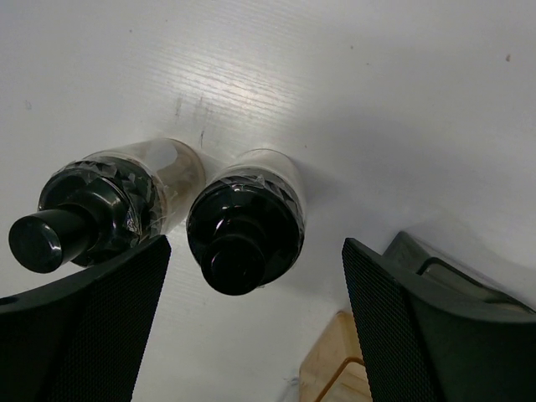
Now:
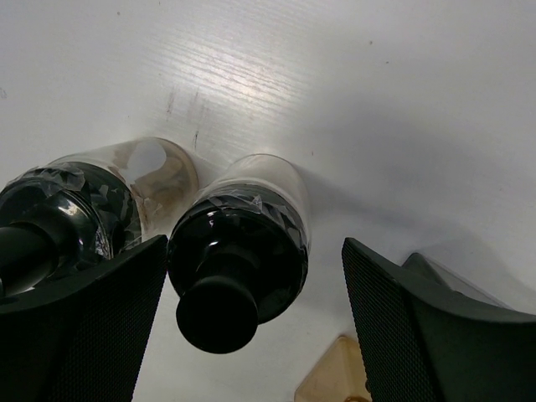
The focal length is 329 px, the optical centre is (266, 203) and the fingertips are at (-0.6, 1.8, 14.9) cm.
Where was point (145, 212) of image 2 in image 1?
[164, 197]
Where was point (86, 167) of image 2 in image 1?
[115, 160]
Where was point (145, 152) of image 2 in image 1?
[159, 149]
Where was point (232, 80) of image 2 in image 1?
[232, 85]
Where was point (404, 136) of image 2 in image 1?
[387, 129]
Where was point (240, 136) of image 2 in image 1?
[241, 133]
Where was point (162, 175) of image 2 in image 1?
[175, 169]
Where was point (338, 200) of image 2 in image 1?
[330, 186]
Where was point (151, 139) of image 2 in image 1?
[162, 139]
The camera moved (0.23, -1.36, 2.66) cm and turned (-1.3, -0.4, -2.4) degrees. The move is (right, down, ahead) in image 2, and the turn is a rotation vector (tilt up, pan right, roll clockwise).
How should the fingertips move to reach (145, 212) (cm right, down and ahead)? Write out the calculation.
In image 1: (164, 197)
Lens distortion: small
With the camera's turn undone = (164, 197) rotated by (1.3, 0.4, 2.4) degrees = (167, 185)
Disparity in y = 185 - 212 = -27 px
Pixels from centre = 185 - 203 = -18 px
Depth = (focal length · move down - pixels from centre · move ahead) / disparity = (329 · (-1.36) - (-18) · 2.66) / (-27) = (-447.44 - (-47.88)) / (-27) = -399.56 / (-27) = 14.8 cm
Right of the camera = (x - centre x) · depth / focal length = (145 - 266) · 14.8 / 329 = -5.4 cm
Down from the camera = (y - centre y) · depth / focal length = (212 - 203) · 14.8 / 329 = 0.4 cm
Offset = (right, down, depth) - fingertips = (-5.4, 0.4, 14.8) - (-0.6, 1.8, 14.9) = (-4.8, -1.4, -0.1) cm
Is that point where the fingertips would close? maybe
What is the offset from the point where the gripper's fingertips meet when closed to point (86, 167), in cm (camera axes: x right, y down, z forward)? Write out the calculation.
In image 1: (115, 160)
Lens distortion: small
With the camera's turn undone = (115, 160) rotated by (1.3, 0.4, 2.4) degrees = (119, 146)
Disparity in x = 119 - 86 = 33 px
Pixels from centre = 119 - 266 = -147 px
Depth = (focal length · move right - pixels from centre · move ahead) / disparity = (329 · 0.23 - (-147) · 2.66) / 33 = (75.67 - (-391.02)) / 33 = 466.69 / 33 = 14.1 cm
Right of the camera = (x - centre x) · depth / focal length = (86 - 266) · 14.1 / 329 = -7.7 cm
Down from the camera = (y - centre y) · depth / focal length = (167 - 203) · 14.1 / 329 = -1.5 cm
Offset = (right, down, depth) - fingertips = (-7.7, -1.5, 14.1) - (-0.6, 1.8, 14.9) = (-7.1, -3.3, -0.8) cm
Is that point where the fingertips would close? no
